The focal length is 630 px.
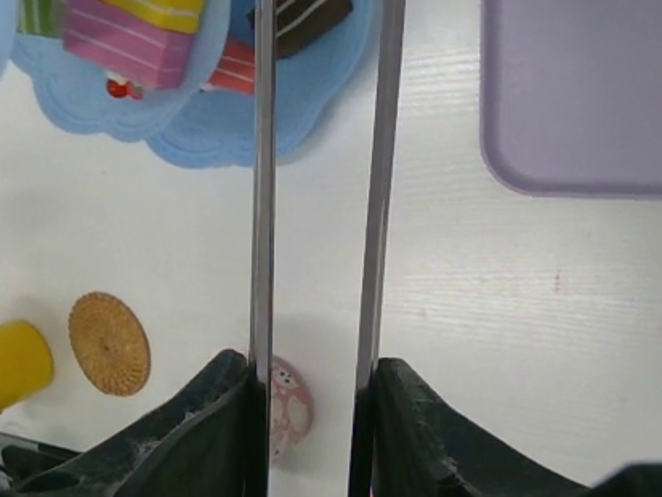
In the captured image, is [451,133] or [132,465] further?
[451,133]

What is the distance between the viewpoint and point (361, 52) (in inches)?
15.79

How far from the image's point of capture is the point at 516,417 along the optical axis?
424 millimetres

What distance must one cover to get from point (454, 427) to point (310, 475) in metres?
0.464

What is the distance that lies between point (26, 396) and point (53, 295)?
0.376 ft

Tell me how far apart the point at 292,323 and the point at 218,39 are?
0.774 ft

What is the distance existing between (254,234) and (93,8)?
19.8cm

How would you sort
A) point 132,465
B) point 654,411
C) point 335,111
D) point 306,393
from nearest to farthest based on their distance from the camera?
point 132,465
point 654,411
point 335,111
point 306,393

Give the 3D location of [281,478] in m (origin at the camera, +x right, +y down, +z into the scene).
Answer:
(-0.044, 0.202, 0.541)

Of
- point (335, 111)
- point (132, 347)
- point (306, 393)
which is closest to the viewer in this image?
point (335, 111)

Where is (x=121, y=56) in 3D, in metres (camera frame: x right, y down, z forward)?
(-0.113, -0.103, 0.342)

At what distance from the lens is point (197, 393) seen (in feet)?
0.349

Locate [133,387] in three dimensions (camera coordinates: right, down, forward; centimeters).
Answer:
(-19.1, 13.5, 60.0)

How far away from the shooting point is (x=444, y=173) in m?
0.411

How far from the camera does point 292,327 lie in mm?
499

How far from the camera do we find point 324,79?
42.4 centimetres

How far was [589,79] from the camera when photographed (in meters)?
0.356

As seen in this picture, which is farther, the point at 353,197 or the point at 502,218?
the point at 353,197

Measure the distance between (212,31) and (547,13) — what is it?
0.610 feet

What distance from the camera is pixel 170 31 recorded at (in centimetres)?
33.5

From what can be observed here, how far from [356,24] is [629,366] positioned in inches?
10.65

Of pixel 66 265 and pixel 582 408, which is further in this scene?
pixel 66 265

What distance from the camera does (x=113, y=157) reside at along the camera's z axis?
55.1cm
